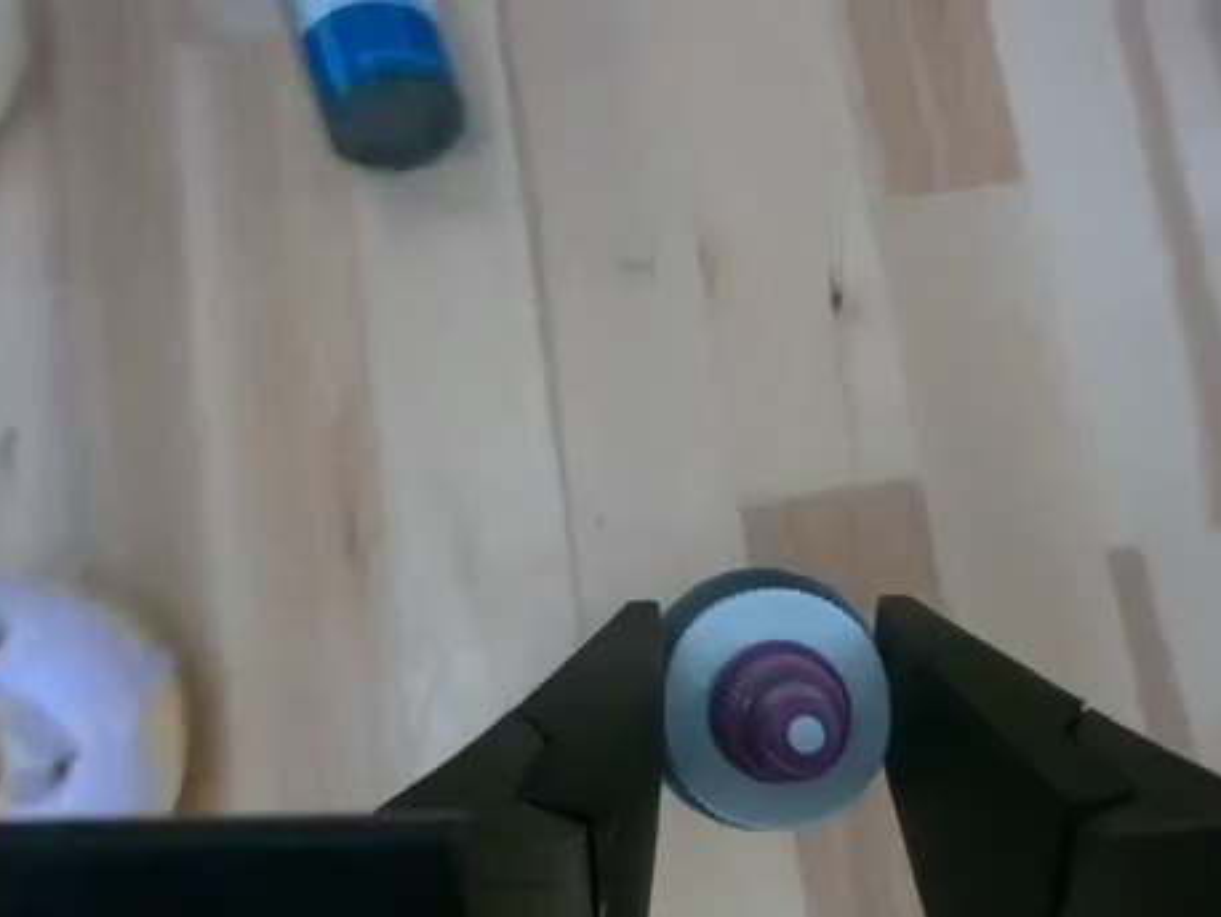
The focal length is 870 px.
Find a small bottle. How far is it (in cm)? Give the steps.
Position in the image: (382, 75)
Edge pixels: (314, 94), (445, 56)
Size in the image = √((445 - 314)² + (94 - 56)²) = 136 px
Real size ≈ 3.1 cm
Distance = focal length × real size / size in the image = 870 × 3.1 / 136 = 19.8 cm
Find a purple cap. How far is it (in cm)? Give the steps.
Position in the image: (779, 694)
Edge pixels: (781, 641), (781, 782)
Size in the image = 782 - 641 = 141 px
Real size ≈ 1.5 cm
Distance = focal length × real size / size in the image = 870 × 1.5 / 141 = 9.3 cm
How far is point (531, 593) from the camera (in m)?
0.215
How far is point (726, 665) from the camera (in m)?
0.094
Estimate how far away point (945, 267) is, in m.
0.228
